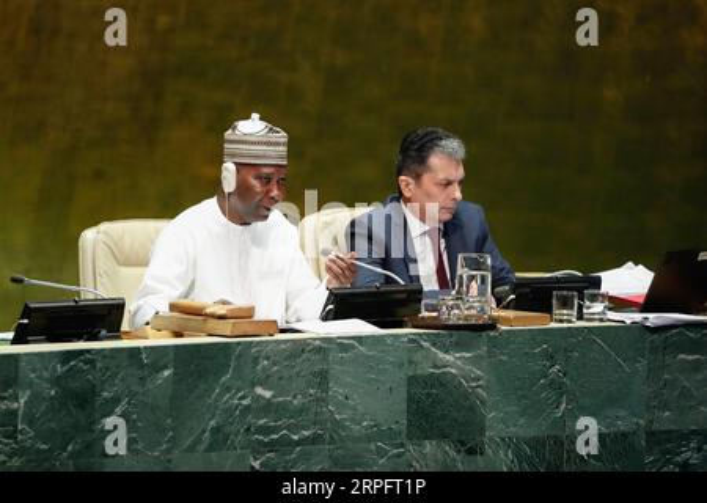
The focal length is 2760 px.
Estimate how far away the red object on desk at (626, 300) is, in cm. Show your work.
Edges: (608, 301), (644, 301)
True size ≈ 11.7 cm
Size in the image = 644 - 608 = 36 px
Depth = focal length × true size / size in the image = 2760 × 11.7 / 36 = 897.0 cm
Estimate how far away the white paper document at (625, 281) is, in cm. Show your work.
Edges: (600, 279), (654, 274)
True size ≈ 18.4 cm
Size in the image = √((654 - 600)² + (279 - 274)²) = 54 px
Depth = focal length × true size / size in the image = 2760 × 18.4 / 54 = 940.4 cm
